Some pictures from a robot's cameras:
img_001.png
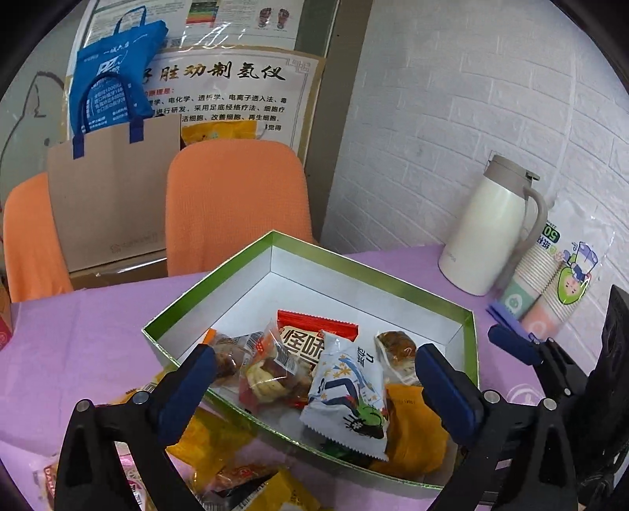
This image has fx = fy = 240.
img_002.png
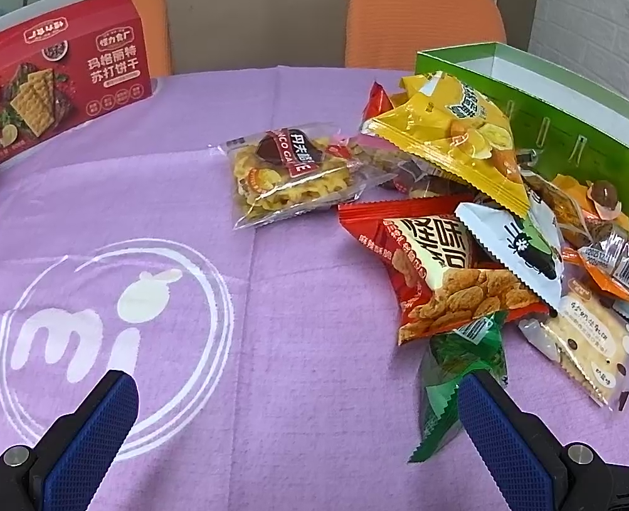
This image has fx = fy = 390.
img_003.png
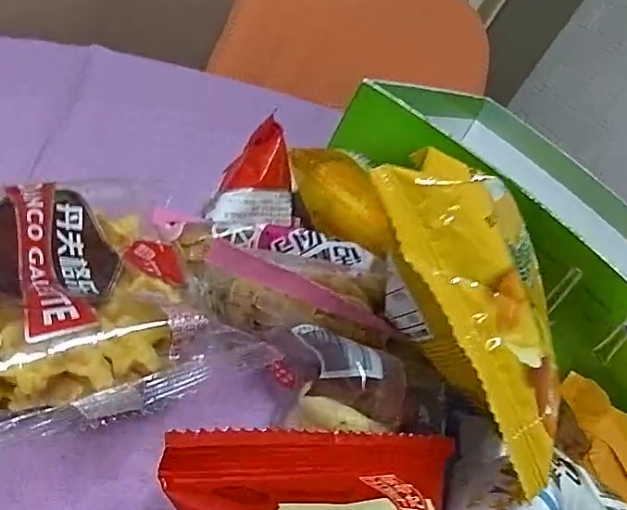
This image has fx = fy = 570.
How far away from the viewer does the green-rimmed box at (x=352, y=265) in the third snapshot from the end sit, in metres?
Around 0.286 metres.
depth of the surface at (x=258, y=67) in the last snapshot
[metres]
Around 0.660 metres.
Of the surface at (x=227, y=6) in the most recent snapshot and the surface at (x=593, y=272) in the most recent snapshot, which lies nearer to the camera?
The surface at (x=593, y=272) in the most recent snapshot.
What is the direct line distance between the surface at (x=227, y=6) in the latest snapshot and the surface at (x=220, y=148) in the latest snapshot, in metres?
Around 0.504 metres.
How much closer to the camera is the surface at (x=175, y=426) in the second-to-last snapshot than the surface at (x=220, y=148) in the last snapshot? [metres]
0.169 metres.
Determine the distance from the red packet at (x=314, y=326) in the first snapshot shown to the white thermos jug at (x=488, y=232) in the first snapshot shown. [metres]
Around 0.334 metres.
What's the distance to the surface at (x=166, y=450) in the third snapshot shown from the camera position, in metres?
Around 0.103 metres.
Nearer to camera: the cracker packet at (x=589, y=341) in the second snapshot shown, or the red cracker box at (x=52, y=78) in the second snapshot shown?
The cracker packet.
